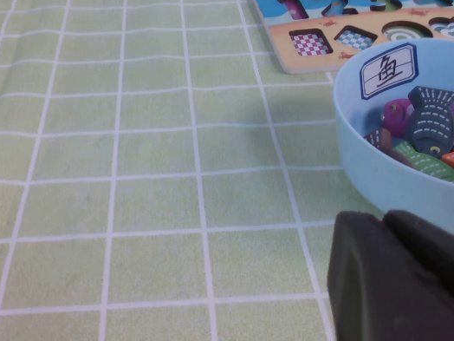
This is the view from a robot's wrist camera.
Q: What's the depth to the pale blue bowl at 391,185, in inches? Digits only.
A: 9.5
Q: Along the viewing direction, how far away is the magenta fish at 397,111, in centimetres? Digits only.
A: 30.5
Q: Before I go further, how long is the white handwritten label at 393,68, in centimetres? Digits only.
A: 3.6
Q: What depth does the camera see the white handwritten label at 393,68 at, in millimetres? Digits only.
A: 308
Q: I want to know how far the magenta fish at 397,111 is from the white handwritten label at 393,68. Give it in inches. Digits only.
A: 1.0
